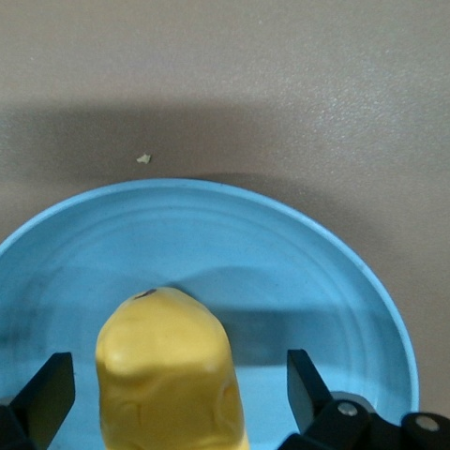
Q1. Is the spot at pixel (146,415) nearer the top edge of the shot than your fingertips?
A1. No

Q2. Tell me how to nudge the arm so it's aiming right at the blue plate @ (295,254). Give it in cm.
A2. Right: 4.9 cm; up: 4.9 cm

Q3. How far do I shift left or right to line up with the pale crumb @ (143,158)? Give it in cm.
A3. Left: 1.5 cm

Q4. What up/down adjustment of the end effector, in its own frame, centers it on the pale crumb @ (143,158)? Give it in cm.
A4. Up: 8.9 cm

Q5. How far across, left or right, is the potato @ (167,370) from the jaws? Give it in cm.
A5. Left: 0.3 cm

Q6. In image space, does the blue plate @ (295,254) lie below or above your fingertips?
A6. Above

